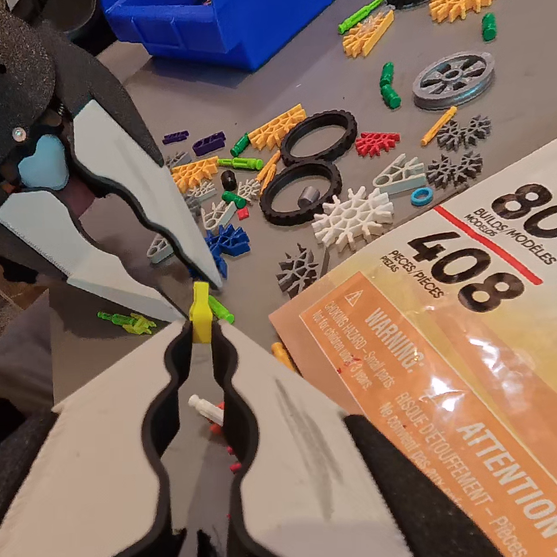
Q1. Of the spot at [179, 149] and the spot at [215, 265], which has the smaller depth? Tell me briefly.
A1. Should be the spot at [215, 265].

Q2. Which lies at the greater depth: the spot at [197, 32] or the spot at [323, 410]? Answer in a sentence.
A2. The spot at [197, 32] is further.

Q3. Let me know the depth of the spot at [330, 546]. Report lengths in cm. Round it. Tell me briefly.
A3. Estimated at 6 cm.

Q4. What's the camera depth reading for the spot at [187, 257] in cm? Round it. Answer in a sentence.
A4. I'd say 23 cm.

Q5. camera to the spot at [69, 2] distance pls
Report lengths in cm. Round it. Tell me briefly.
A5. 47 cm or so.

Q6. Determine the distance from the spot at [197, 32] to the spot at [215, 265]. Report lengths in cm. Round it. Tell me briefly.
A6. Around 23 cm, point to point.

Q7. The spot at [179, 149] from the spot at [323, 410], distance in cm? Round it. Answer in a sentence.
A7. It's about 31 cm.

